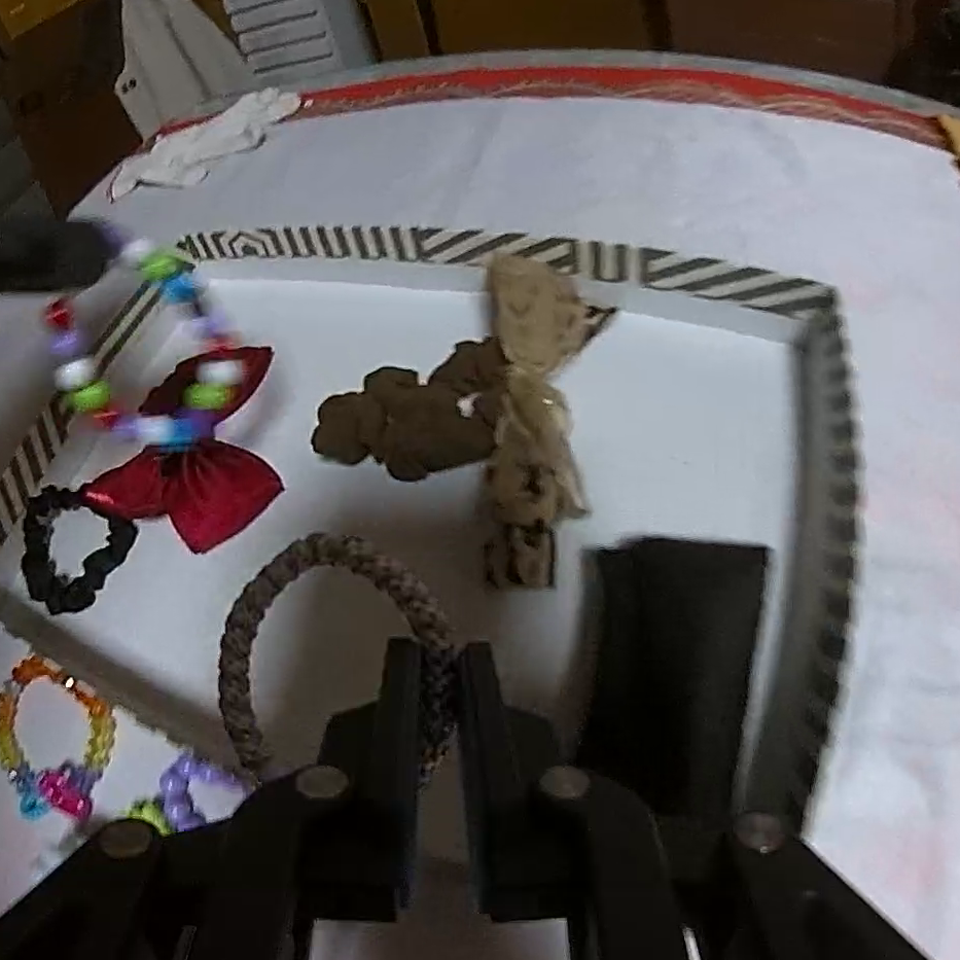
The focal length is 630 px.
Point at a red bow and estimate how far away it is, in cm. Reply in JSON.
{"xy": [194, 464], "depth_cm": 24.4}
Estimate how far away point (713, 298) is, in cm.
22.9
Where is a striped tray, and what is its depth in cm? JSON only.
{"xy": [832, 516], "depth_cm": 16.8}
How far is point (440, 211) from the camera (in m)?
0.333
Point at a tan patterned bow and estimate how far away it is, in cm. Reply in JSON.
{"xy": [529, 382], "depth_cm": 20.7}
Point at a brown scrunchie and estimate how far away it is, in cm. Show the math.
Location: (405, 423)
Endpoints: (315, 451), (504, 392)
Apparent span = √((504 - 315)² + (451 - 392)²) = 198 px
Physical span ≈ 7.4 cm
Distance from the camera = focal length × physical span / apparent span = 630 × 7.4 / 198 = 23.5 cm
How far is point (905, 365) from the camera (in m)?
0.216
